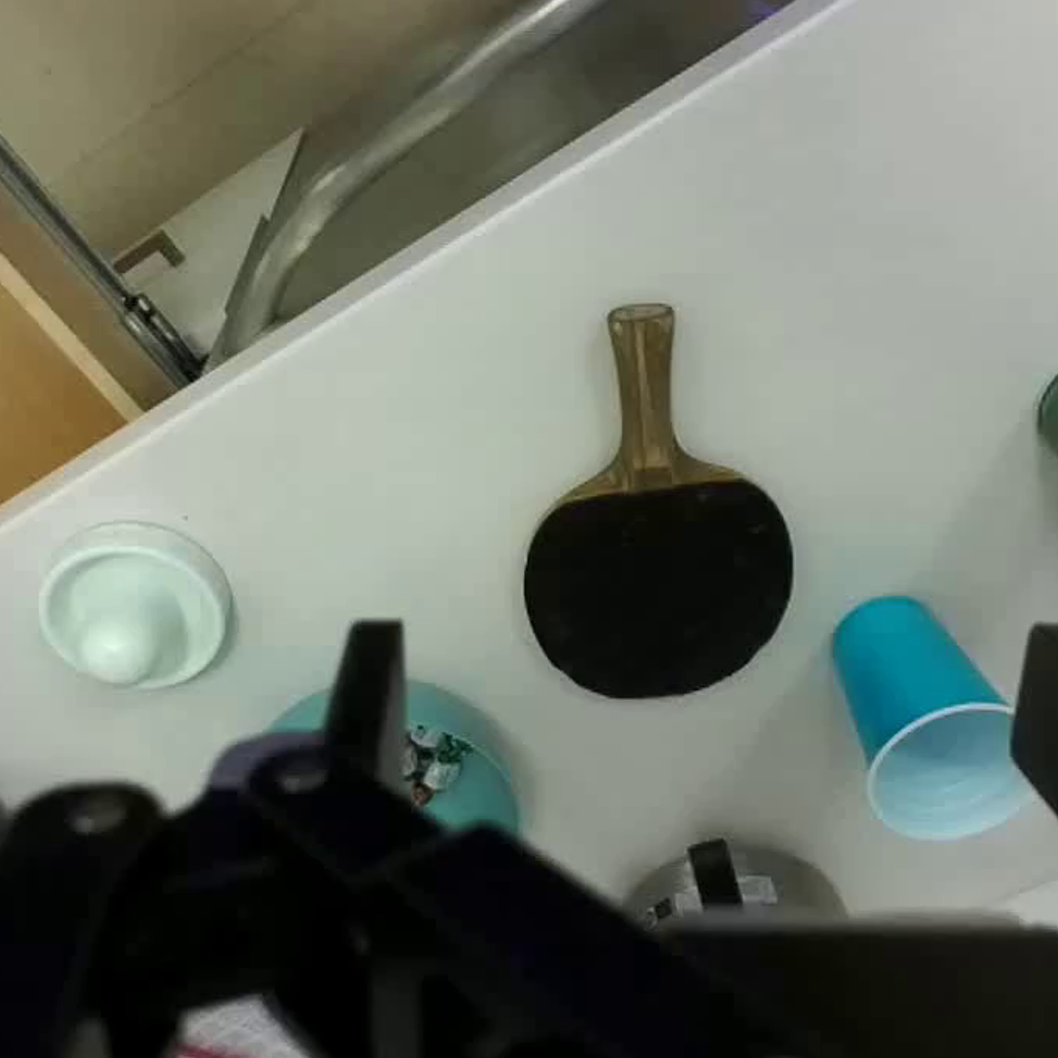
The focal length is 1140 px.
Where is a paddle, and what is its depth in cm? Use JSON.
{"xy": [660, 590], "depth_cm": 65.8}
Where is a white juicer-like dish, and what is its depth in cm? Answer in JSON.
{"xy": [135, 604], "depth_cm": 61.2}
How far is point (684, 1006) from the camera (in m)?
0.075
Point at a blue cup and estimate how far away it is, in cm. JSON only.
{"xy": [912, 681], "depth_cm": 62.1}
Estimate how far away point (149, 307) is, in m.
0.737
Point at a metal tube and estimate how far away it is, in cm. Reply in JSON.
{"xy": [407, 132], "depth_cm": 60.6}
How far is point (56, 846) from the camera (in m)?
0.102
